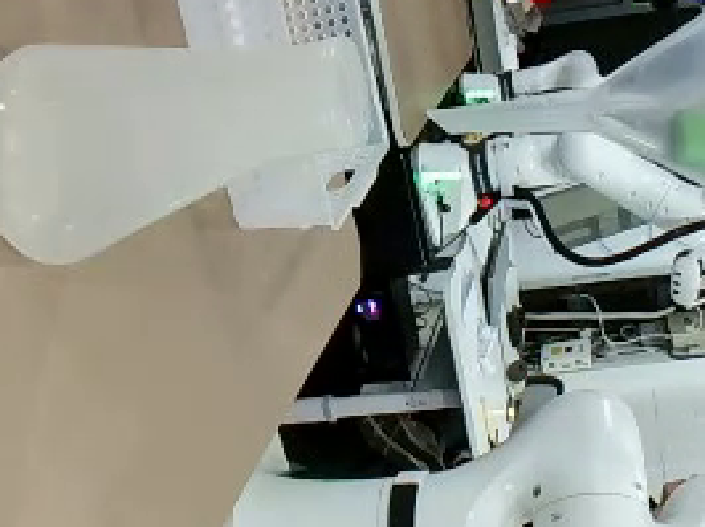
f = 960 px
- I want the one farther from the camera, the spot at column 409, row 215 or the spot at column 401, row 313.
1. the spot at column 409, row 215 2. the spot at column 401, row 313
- 2
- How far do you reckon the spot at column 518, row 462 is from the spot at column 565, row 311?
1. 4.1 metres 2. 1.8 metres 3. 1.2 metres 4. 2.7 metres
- 1
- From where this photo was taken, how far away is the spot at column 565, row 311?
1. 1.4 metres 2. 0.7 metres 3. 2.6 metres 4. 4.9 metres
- 4
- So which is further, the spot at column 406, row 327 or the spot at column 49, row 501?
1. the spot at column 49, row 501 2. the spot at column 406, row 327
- 2
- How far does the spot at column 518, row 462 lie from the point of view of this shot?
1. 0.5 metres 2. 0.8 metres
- 2
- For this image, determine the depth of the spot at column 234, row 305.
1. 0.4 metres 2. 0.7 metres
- 2
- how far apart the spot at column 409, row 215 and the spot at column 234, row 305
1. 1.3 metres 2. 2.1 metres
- 1
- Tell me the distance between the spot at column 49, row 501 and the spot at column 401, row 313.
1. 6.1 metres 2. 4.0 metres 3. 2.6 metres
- 3
